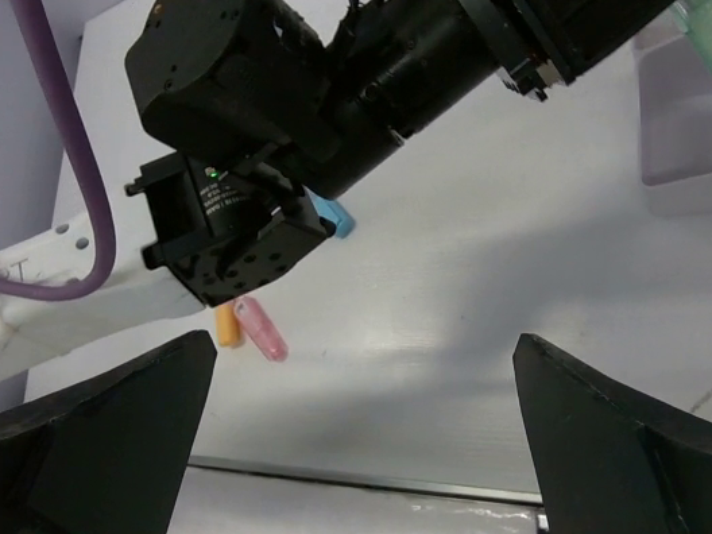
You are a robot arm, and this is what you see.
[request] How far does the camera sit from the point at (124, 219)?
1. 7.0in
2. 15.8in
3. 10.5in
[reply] 3
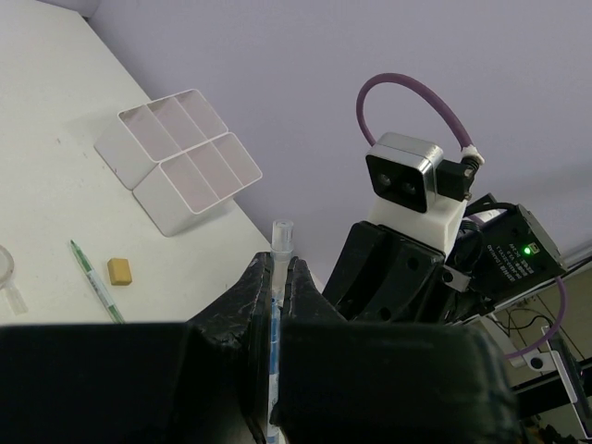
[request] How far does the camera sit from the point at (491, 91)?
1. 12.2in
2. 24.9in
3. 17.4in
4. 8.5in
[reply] 2
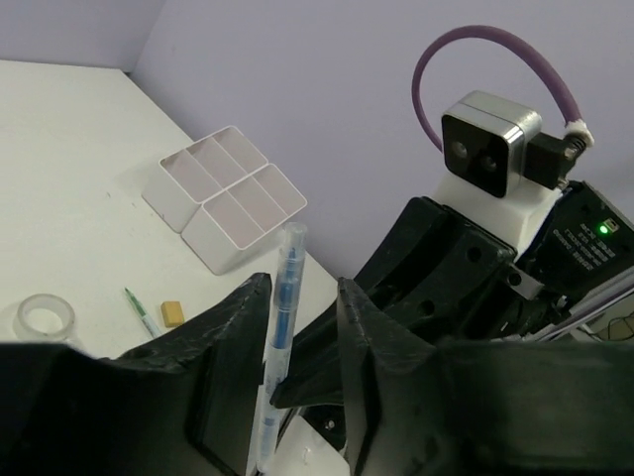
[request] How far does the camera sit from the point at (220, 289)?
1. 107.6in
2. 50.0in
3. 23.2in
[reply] 3
